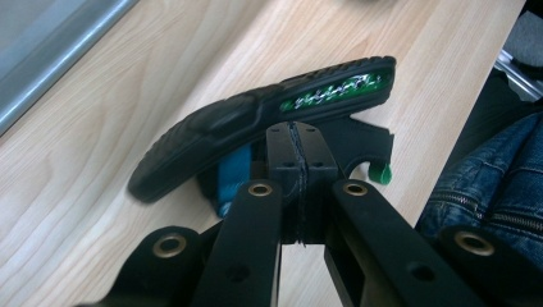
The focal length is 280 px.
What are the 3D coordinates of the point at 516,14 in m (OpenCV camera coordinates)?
(0.265, -0.149, 0.297)

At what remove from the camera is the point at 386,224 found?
64 millimetres

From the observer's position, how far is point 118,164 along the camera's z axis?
0.197 m

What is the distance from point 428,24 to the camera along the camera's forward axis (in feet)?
0.897

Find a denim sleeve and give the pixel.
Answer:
(500, 166)

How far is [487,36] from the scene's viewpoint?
283 mm

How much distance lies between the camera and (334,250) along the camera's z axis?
3.20 inches

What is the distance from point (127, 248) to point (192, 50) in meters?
0.157

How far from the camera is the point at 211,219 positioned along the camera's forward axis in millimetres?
200

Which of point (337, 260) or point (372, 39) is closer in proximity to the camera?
point (337, 260)

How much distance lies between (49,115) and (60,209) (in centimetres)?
6.7

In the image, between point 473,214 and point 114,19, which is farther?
point 473,214

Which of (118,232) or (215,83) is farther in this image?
(215,83)

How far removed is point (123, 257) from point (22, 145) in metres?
0.104

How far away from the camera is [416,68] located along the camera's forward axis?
26.0 cm

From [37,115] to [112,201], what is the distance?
81 millimetres

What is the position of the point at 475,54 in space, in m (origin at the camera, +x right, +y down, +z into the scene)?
(0.206, -0.099, 0.276)

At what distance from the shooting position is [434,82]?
260 mm
